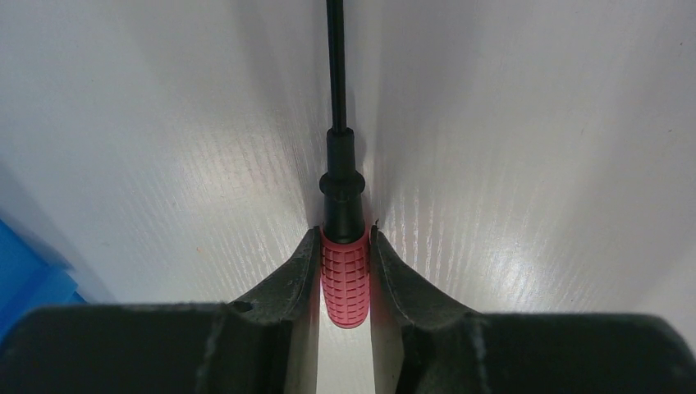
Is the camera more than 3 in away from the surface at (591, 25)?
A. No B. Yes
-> B
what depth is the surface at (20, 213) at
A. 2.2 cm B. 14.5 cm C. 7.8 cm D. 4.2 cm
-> B
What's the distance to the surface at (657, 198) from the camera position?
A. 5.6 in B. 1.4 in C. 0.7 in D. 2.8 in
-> A
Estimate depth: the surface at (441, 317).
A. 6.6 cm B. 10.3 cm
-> A
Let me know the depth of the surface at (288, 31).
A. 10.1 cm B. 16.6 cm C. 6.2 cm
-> A
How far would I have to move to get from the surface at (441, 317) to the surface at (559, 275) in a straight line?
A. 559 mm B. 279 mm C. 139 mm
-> C
